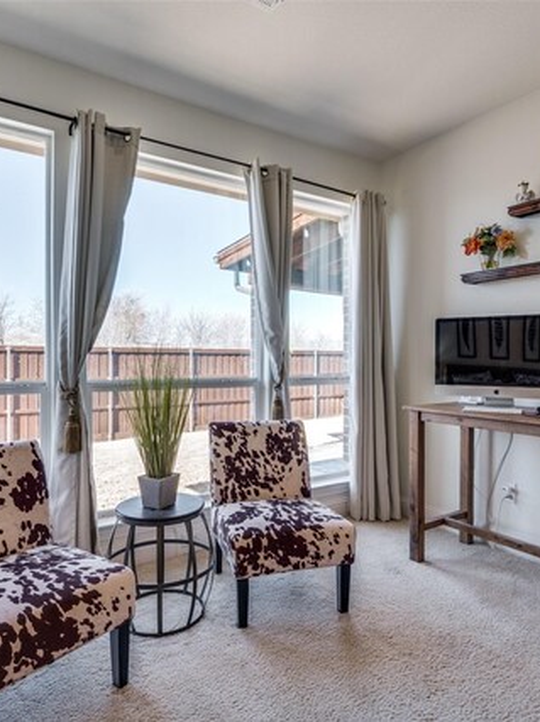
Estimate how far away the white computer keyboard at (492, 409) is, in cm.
253.0
